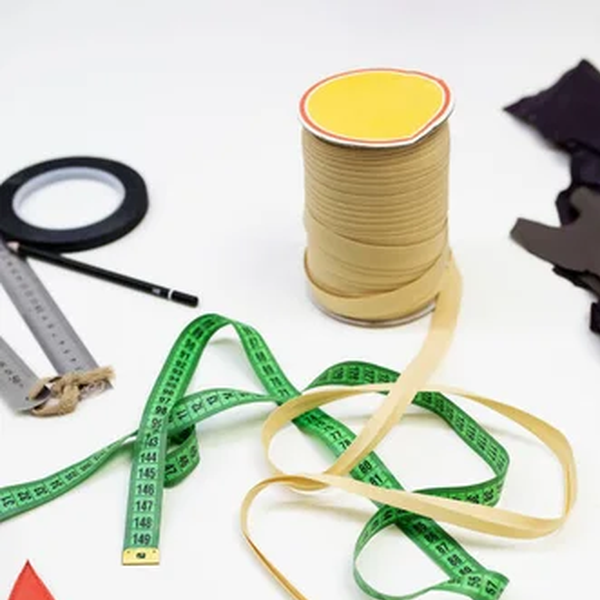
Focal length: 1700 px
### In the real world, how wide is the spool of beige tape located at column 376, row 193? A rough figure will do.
Roughly 3 in.

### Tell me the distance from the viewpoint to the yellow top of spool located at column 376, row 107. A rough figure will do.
It's roughly 42 in from the lens.

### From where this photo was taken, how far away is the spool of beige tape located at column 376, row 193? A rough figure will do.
Approximately 41 in.

